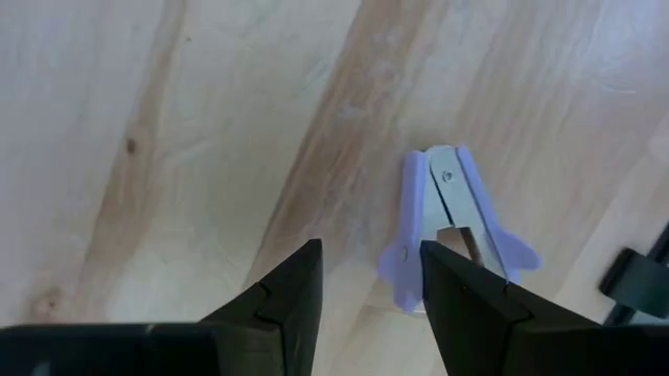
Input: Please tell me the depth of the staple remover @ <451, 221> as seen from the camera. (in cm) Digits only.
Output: 11.1
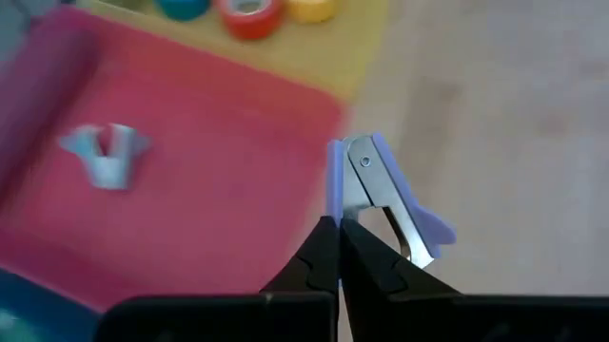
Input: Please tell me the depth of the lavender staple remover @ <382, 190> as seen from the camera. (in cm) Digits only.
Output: 11.2
